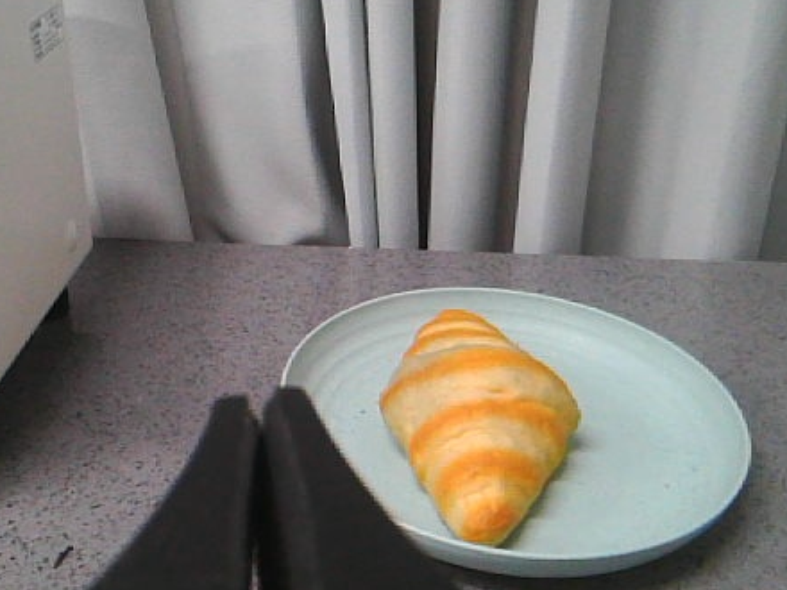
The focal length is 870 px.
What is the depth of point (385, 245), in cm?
62.5
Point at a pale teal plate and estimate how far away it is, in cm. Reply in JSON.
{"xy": [659, 460], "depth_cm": 39.3}
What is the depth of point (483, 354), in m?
0.388
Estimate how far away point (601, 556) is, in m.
0.314
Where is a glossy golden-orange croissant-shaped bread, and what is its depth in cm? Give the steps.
Pixel: (483, 417)
Edge pixels: (398, 371), (544, 483)
Apparent size = √((544 − 398)² + (483 − 371)²) = 184 px
True size ≈ 7.8 cm
Distance = focal length × true size ÷ apparent size = 870 × 7.8 ÷ 184 = 36.9 cm
